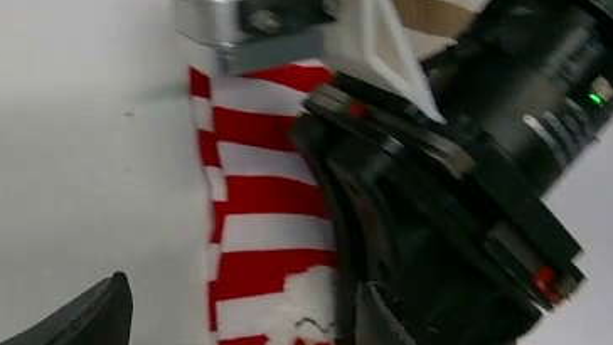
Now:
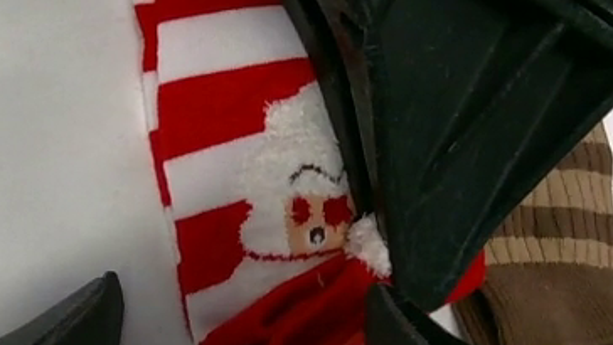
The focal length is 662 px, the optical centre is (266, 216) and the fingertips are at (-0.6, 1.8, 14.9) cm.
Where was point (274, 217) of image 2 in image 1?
out of view
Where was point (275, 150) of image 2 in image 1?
[288, 305]
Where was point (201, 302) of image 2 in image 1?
out of view
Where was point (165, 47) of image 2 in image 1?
[229, 230]
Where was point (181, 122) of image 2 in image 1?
[231, 278]
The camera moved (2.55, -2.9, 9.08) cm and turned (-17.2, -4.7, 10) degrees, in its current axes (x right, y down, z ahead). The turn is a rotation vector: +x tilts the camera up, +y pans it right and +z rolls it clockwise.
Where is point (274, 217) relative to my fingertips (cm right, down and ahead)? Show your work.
Match in image 1: out of view, so can't triangulate
Depth ≈ 17.1 cm
Right of the camera = (x - centre x) · depth / focal length = (274 - 266) · 17.1 / 662 = 0.2 cm
Down from the camera = (y - centre y) · depth / focal length = (217 - 216) · 17.1 / 662 = 0.0 cm
From the fingertips = (right, down, depth) - fingertips = (0.2, 0.0, 17.1) - (-0.6, 1.8, 14.9) = (0.8, -1.8, 2.2) cm
Would closing now pinch that exact spot? no
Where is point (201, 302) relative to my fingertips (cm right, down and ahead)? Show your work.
Match in image 1: out of view, so can't triangulate
Depth ≈ 16.4 cm
Right of the camera = (x - centre x) · depth / focal length = (201 - 266) · 16.4 / 662 = -1.6 cm
Down from the camera = (y - centre y) · depth / focal length = (302 - 216) · 16.4 / 662 = 2.1 cm
From the fingertips = (right, down, depth) - fingertips = (-1.6, 2.1, 16.4) - (-0.6, 1.8, 14.9) = (-1.0, 0.3, 1.5) cm
Would closing now pinch that exact spot? maybe
